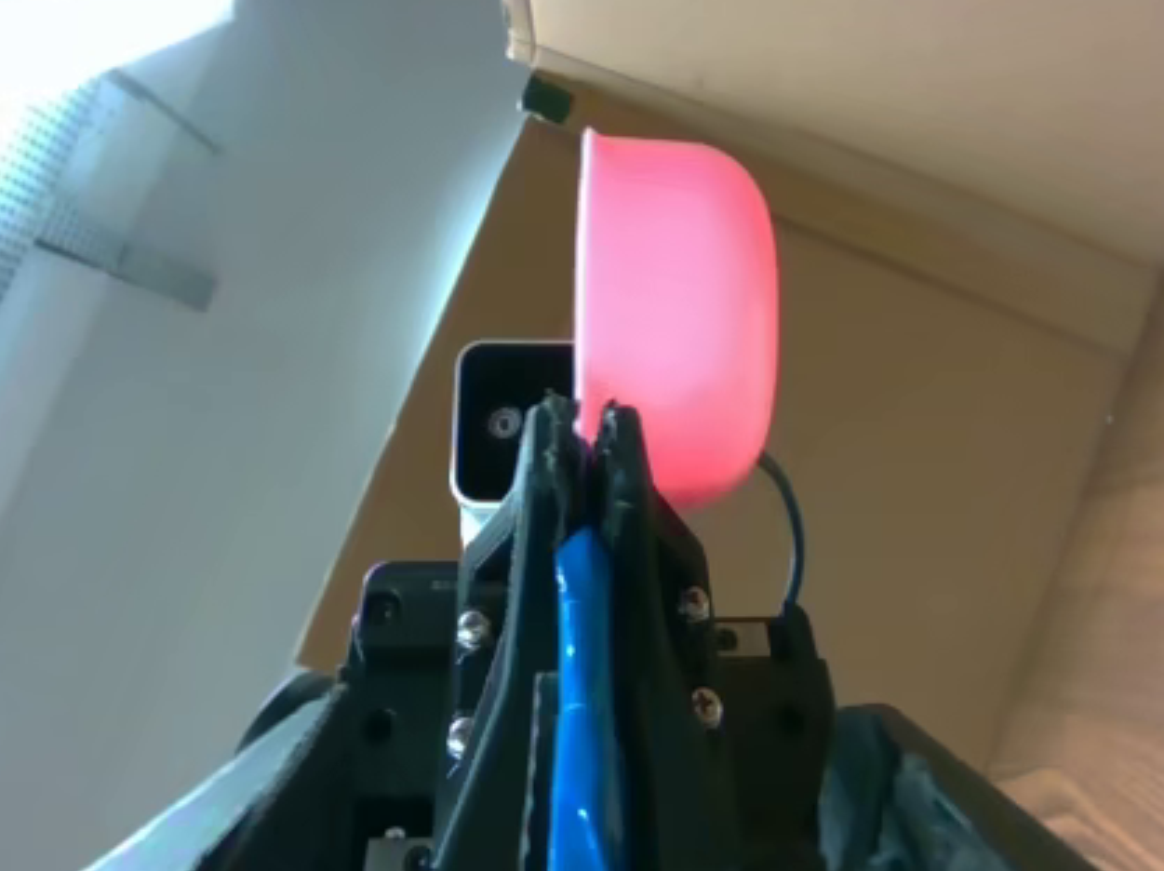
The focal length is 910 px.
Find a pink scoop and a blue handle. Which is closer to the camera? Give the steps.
Pink scoop: pixel (674, 213), depth ~ 15.2 cm
Blue handle: pixel (587, 850), depth ~ 9.1 cm
Compare the depths: 9.1 < 15.2
Closer: blue handle
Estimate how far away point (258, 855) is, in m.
0.072
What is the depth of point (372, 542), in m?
1.037
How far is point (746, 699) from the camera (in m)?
0.183
